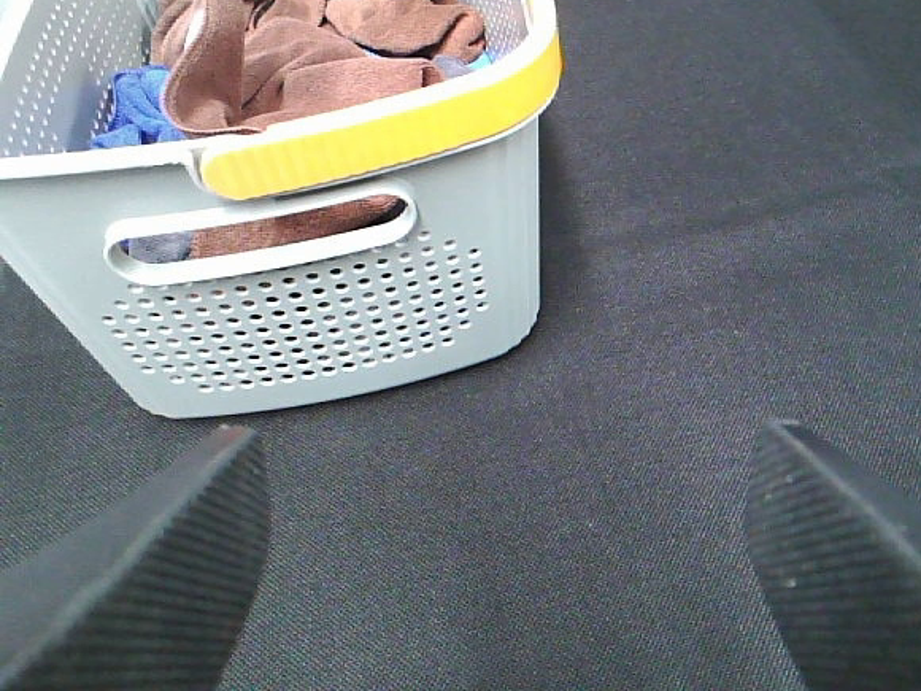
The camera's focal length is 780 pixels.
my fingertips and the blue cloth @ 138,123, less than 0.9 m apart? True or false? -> true
